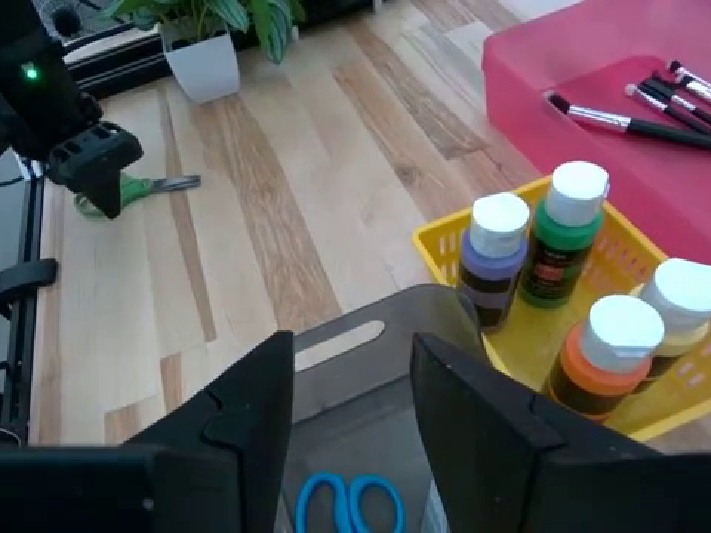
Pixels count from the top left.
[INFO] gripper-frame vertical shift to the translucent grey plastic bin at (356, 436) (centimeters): 13.9 down
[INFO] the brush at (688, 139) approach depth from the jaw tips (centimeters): 27.7
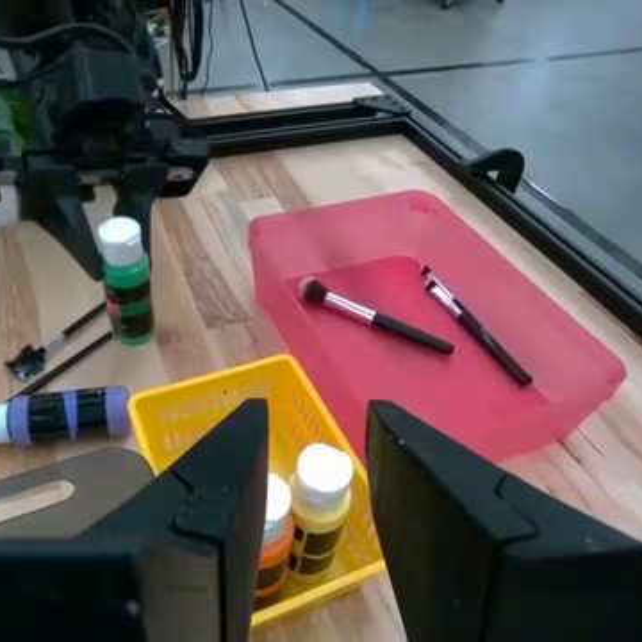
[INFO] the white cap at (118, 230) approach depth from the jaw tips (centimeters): 28.5
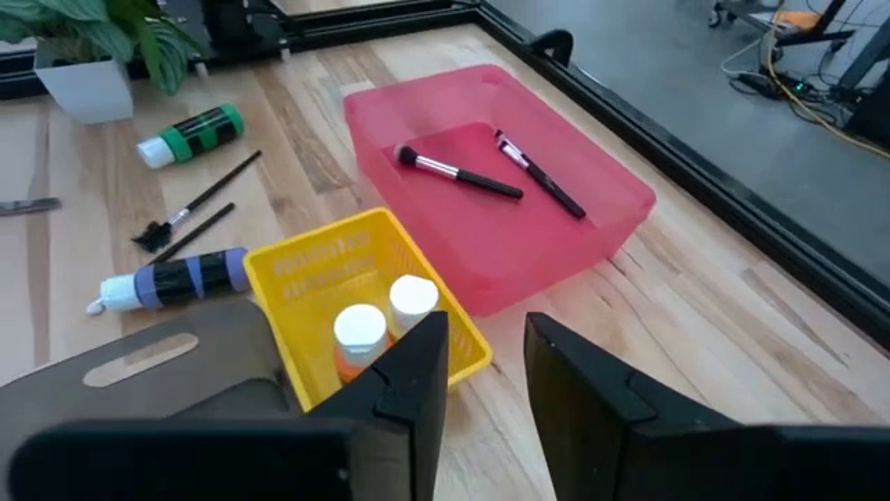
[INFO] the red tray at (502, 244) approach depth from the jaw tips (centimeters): 30.0
